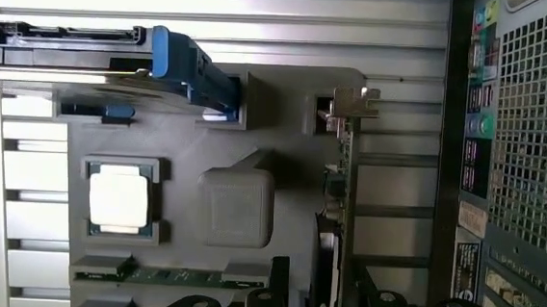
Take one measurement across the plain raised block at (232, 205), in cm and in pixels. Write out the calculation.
Actual size ~ 2.8 cm
Endpoints: (198, 205), (273, 205)
Apparent size = 273 - 198 = 75 px
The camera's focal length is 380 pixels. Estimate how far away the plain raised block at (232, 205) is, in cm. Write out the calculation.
Distance = focal length * actual size / apparent size = 380 * 2.8 / 75 = 14.2 cm
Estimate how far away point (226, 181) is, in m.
0.14
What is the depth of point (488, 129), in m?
0.23
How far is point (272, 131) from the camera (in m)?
0.28
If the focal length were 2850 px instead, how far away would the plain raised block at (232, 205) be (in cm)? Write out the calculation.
Distance = focal length * actual size / apparent size = 2850 * 2.8 / 75 = 106.4 cm
